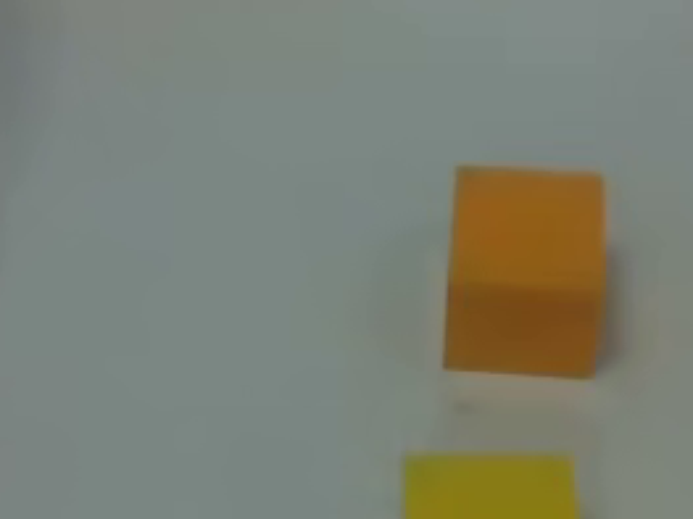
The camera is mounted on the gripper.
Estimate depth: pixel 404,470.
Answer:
37.0 centimetres
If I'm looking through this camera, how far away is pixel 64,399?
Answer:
42.6 centimetres
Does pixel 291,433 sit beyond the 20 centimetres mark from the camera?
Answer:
yes
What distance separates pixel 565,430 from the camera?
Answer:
41.3 centimetres
